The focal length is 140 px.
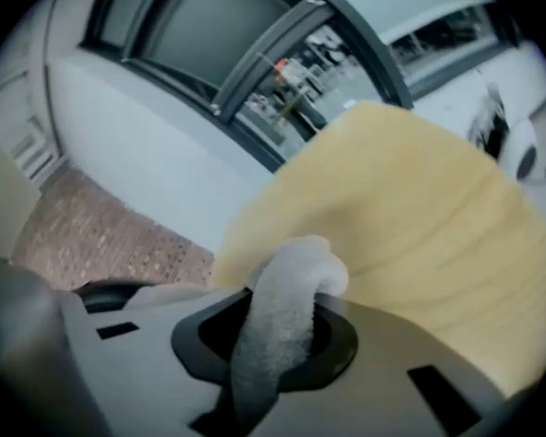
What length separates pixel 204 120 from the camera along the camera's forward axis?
67.0 cm

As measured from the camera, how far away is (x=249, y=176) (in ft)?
2.379

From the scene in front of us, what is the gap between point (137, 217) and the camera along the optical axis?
1064 mm

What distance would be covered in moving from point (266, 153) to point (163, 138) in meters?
0.634

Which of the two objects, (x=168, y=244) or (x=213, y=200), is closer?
(x=213, y=200)

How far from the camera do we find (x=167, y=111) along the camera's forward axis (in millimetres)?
500

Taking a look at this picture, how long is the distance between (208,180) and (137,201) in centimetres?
90.2

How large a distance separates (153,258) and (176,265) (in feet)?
0.764

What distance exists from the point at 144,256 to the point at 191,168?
1034mm

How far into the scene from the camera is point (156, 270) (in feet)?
3.342

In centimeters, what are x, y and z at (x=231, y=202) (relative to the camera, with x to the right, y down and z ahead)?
(-25.3, -9.8, 82.6)

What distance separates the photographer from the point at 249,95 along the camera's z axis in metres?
0.598

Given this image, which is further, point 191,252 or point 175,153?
point 191,252

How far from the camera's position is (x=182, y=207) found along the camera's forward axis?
0.929m

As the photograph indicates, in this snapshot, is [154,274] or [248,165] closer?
[248,165]

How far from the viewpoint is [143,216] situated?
110.7 cm

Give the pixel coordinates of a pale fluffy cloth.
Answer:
[290,276]

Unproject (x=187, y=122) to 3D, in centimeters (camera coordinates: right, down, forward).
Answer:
(-44.3, -50.3, 56.8)
